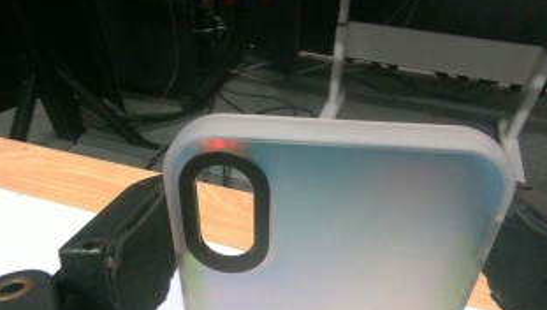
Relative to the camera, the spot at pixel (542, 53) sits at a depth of 132.0 cm.
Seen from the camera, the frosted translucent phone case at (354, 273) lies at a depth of 8.0 cm.
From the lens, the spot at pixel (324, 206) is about 7.3 cm away.
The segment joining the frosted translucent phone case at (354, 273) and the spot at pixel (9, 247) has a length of 40.6 cm.
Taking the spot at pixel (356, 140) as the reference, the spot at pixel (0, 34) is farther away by 123.6 cm.
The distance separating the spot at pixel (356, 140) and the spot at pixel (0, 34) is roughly 158.5 cm.
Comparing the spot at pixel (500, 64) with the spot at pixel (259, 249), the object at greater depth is the spot at pixel (500, 64).
